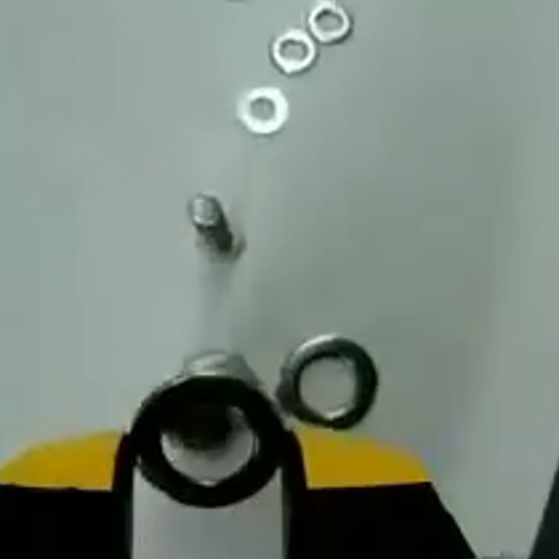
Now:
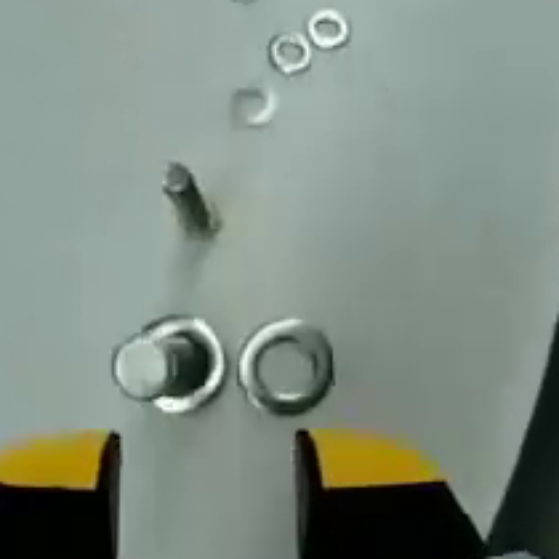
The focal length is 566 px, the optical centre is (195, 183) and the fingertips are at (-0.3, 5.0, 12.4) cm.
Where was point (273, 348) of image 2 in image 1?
[312, 365]
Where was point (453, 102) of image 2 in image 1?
[465, 90]
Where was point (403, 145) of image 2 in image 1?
[419, 139]
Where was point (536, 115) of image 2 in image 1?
[548, 95]
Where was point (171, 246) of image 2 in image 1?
[198, 274]
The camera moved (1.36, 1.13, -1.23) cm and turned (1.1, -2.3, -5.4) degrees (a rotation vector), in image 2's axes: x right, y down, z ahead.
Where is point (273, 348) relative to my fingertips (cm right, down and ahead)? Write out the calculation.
Same point in image 1: (312, 365)
Lens distortion: noticeable, but triangulation still works here
Without the rotation = (312, 365) rotated by (-1.1, 2.3, 5.4) degrees = (318, 390)
Shift in x = 318 - 273 = 45 px
Pixels from centre = 318 - 195 = 123 px
Depth = (focal length × move right - pixels from centre × move ahead) / shift = (566 × 1.36 - 123 × (-1.23)) / 45 = (769.76 - (-151.29)) / 45 = 921.05 / 45 = 20.5 cm
Right of the camera ≈ 2.9 cm
Down from the camera ≈ 6.2 cm
Offset = (right, down, depth) - fingertips = (2.9, 6.2, 20.5) - (-0.3, 5.0, 12.4) = (3.2, 1.2, 8.1) cm
Between the fingers? no
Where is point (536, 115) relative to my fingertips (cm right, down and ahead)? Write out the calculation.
Same point in image 1: (548, 95)
Lens distortion: too large to triangulate
Depth ≈ 22.1 cm
Right of the camera ≈ 15.4 cm
Down from the camera ≈ -3.1 cm
Offset = (right, down, depth) - fingertips = (15.4, -3.1, 22.1) - (-0.3, 5.0, 12.4) = (15.7, -8.1, 9.7) cm
Between the fingers? no
